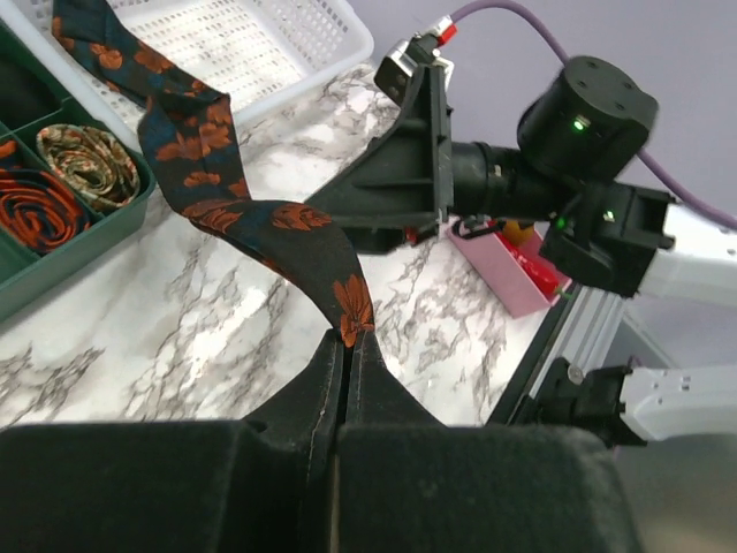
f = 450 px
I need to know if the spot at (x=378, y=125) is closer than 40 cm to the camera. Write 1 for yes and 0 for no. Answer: 0
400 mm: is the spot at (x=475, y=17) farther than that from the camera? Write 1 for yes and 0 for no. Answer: 1
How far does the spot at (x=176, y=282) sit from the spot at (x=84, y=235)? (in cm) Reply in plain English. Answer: In the real scene, the spot at (x=84, y=235) and the spot at (x=176, y=282) are separated by 11.4 cm, point to point.
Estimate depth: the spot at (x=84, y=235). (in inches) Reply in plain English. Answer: Looking through the camera, the spot at (x=84, y=235) is about 14.6 in away.
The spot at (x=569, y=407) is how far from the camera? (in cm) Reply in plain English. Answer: The estimated depth of the spot at (x=569, y=407) from the camera is 56.4 cm.
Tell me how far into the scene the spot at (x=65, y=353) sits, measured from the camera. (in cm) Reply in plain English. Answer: The spot at (x=65, y=353) lies at roughly 40.9 cm from the camera.
